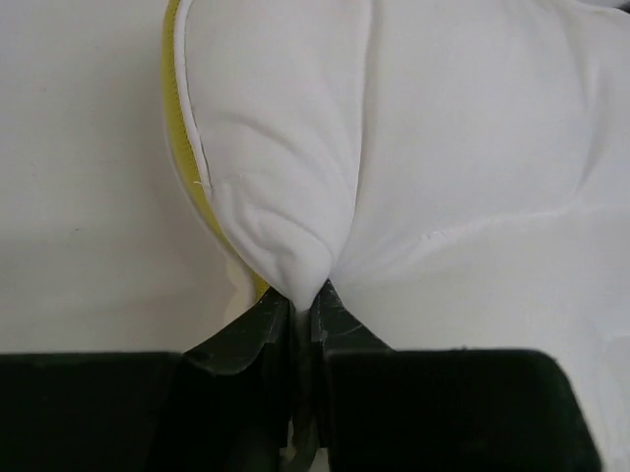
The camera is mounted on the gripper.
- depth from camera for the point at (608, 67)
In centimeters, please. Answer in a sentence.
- The z-distance from the camera to the point at (608, 67) is 28.5 cm.
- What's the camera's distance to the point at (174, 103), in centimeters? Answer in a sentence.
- Along the camera's viewing axis, the point at (174, 103) is 18.8 cm out.
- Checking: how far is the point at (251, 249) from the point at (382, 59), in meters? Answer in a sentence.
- The distance separating the point at (251, 249) and the point at (382, 59) is roughly 0.152 m.
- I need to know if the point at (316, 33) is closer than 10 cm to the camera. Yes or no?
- No.
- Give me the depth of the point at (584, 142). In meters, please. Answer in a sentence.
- The camera sees the point at (584, 142) at a depth of 0.282 m.
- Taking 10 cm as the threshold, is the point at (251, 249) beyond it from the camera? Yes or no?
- Yes.
